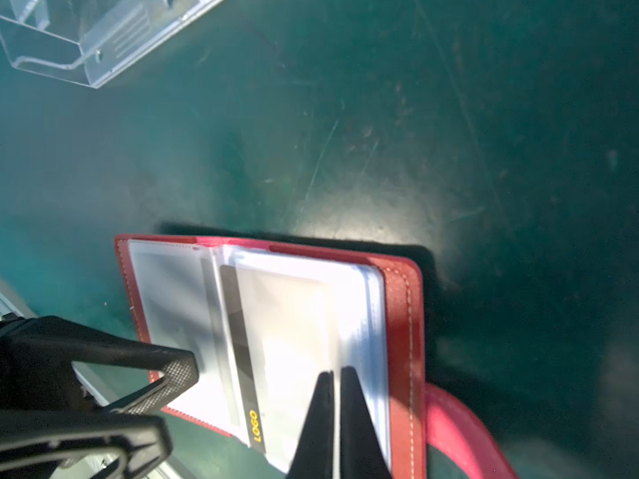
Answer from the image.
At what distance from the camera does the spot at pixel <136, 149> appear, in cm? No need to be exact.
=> The camera is 15 centimeters from the spot at pixel <136, 149>.
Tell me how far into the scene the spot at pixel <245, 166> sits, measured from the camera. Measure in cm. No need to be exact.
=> It's about 12 centimeters away.
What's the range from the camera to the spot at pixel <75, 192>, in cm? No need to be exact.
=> That's 20 centimeters.
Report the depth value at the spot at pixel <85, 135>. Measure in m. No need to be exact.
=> Depth: 0.18 meters.
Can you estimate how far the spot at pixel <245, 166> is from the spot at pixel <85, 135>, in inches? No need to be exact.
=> approx 5 inches
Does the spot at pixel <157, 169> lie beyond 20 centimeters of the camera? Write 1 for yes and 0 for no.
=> 0
